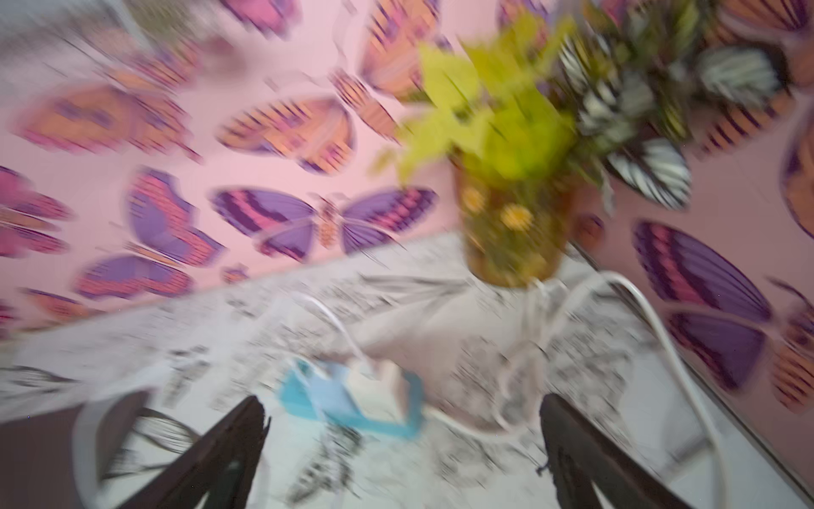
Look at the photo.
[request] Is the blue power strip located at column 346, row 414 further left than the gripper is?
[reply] yes
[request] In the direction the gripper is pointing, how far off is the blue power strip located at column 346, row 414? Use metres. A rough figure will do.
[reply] approx. 0.12 metres
